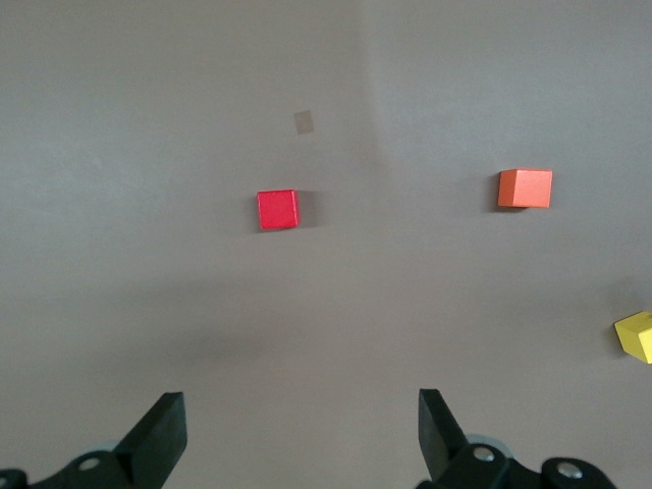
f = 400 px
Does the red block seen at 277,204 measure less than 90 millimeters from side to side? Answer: Yes.
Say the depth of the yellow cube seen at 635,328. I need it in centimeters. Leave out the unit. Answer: 54.9
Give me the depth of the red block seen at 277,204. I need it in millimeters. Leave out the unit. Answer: 513
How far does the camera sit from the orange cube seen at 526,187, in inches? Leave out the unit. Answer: 20.1
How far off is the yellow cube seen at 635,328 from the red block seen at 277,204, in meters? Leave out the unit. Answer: 0.526
